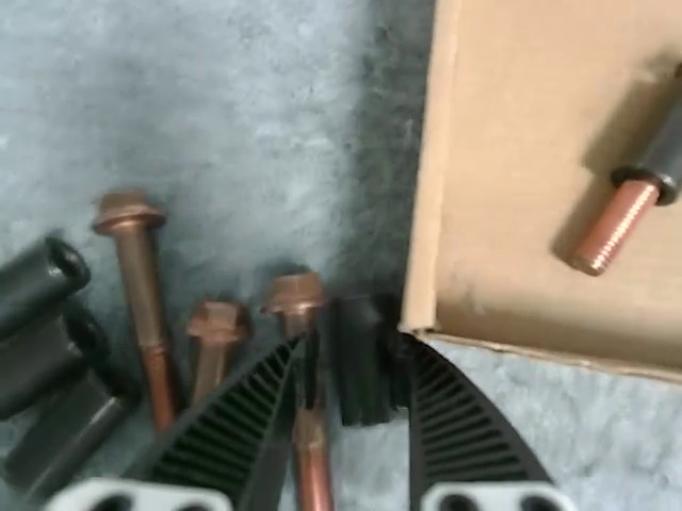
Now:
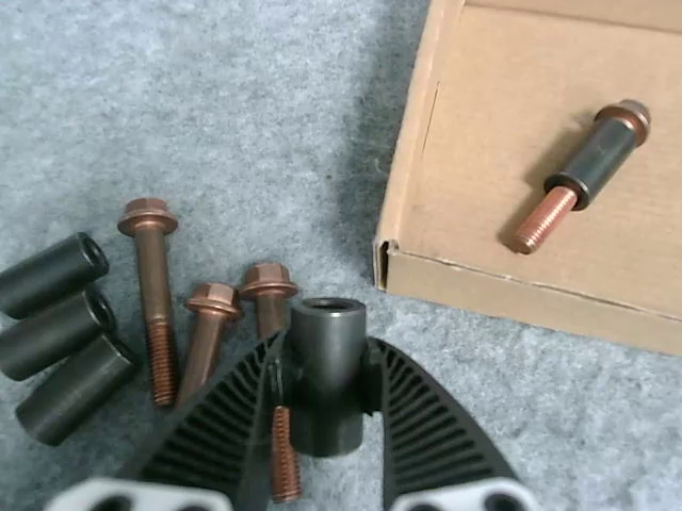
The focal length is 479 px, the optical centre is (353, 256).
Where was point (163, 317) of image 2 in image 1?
[159, 343]
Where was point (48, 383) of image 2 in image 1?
[38, 430]
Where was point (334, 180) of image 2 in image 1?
[355, 149]
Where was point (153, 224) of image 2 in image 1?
[135, 224]
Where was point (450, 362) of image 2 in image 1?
[506, 384]
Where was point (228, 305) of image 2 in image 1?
[232, 331]
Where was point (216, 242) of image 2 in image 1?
[216, 237]
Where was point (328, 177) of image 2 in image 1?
[348, 145]
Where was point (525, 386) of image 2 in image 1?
[599, 414]
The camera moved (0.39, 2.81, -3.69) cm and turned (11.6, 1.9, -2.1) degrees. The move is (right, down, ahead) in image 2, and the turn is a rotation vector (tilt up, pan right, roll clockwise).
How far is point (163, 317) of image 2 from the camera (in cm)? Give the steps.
In image 1: (159, 343)
Lens distortion: small
With the camera's turn undone = (159, 343) rotated by (-11.6, -1.9, 2.1) degrees = (123, 442)
Disparity in y = 442 − 317 = 125 px
Pixels from centre = 442 − 256 = 186 px
Depth = (focal length × move down − pixels from centre × move ahead) / disparity = (479 × 2.81 − 186 × (-3.69)) / 125 = (1345.99 − (-686.34)) / 125 = 2032.33 / 125 = 16.3 cm
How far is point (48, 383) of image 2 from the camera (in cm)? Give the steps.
In image 1: (38, 430)
Lens distortion: small
With the camera's turn undone = (38, 430) rotated by (-11.6, -1.9, 2.1) degrees = (-28, 542)
Disparity in y = 542 − 383 = 159 px
Pixels from centre = 542 − 256 = 286 px
Depth = (focal length × move down − pixels from centre × move ahead) / disparity = (479 × 2.81 − 286 × (-3.69)) / 159 = (1345.99 − (-1055.34)) / 159 = 2401.33 / 159 = 15.1 cm
